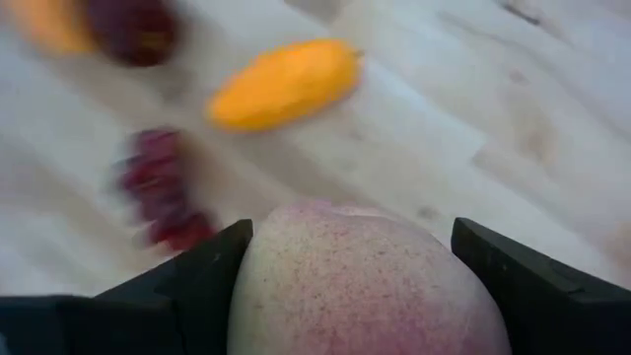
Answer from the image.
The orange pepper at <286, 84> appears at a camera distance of twenty-two centimetres.
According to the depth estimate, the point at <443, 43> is twenty-three centimetres from the camera.
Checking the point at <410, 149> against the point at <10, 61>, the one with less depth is the point at <410, 149>.
